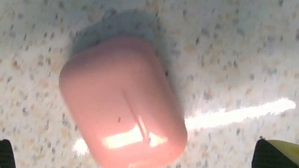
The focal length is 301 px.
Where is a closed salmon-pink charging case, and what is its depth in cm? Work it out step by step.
Position in the image: (123, 103)
Edges: (79, 129), (170, 87)
Apparent size = sqrt((170 - 79)^2 + (129 - 87)^2) = 100 px
Actual size: about 4.3 cm
Depth = focal length * actual size / apparent size = 301 * 4.3 / 100 = 12.9 cm
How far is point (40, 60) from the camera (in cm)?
14.2
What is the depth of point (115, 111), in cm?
12.1
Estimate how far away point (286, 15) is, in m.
0.122
